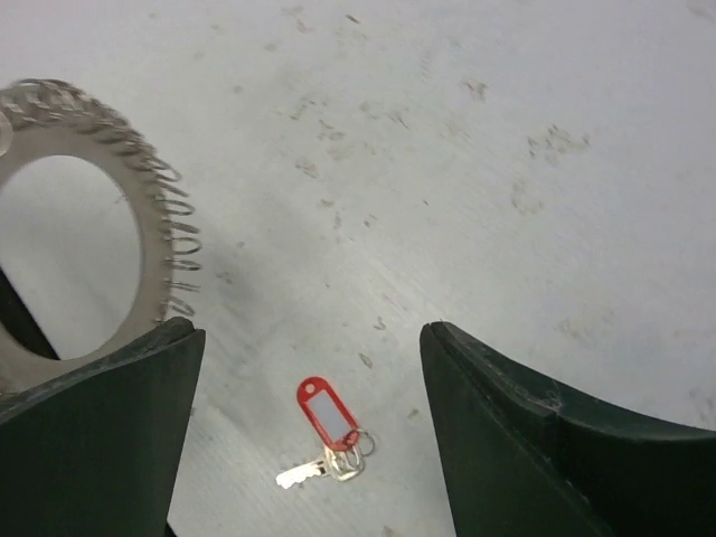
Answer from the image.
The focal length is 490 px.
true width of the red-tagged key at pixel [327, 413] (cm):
2.2
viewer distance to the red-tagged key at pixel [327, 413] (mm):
296
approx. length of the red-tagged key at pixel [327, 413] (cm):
4.9
